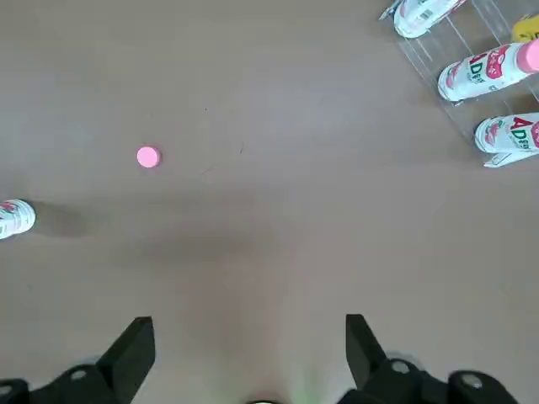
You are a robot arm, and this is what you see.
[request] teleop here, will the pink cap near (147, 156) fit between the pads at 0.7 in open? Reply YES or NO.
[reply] NO.
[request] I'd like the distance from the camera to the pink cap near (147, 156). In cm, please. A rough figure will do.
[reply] Around 61 cm.
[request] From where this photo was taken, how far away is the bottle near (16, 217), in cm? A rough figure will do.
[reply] Around 59 cm.
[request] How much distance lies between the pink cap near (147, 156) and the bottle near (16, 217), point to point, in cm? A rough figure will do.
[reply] Around 26 cm.
